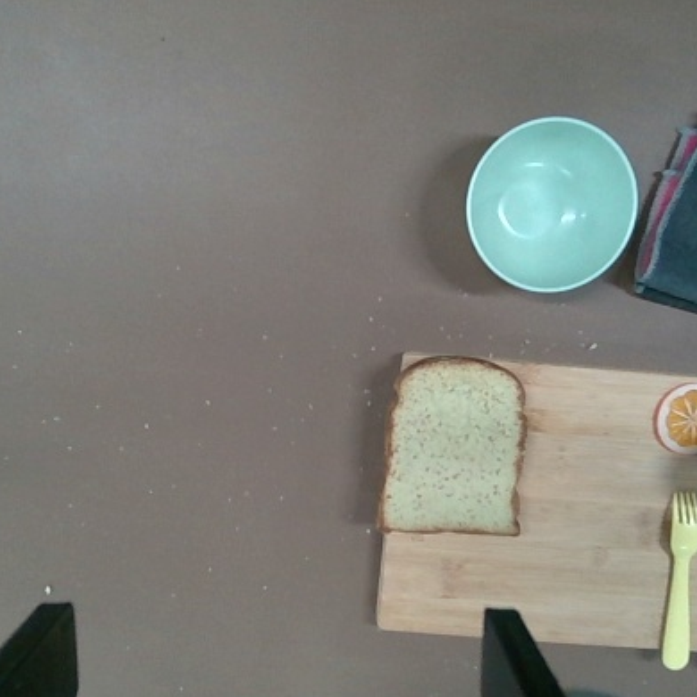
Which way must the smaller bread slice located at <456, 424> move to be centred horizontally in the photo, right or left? Left
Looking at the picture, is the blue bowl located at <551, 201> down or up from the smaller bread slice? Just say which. Up
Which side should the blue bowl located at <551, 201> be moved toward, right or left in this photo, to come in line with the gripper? Left
